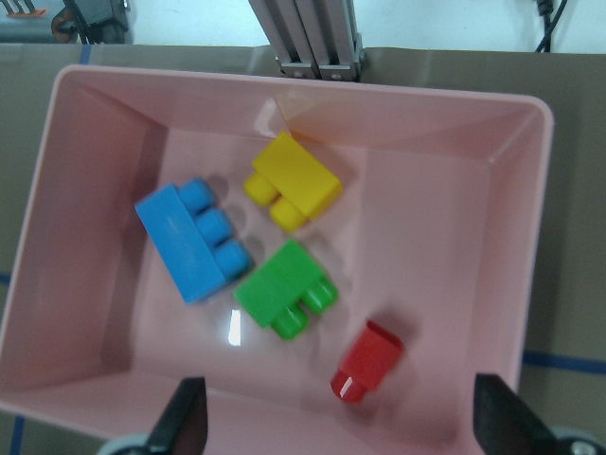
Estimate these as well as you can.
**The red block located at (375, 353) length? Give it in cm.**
Around 6.0 centimetres

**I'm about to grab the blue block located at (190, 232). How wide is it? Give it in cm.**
Around 5.8 centimetres

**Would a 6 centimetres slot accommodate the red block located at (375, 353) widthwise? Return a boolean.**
True

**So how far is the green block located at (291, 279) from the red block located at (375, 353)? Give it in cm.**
Around 8.1 centimetres

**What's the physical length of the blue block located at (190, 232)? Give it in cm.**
Around 9.2 centimetres

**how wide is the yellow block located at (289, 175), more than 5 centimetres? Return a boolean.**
True

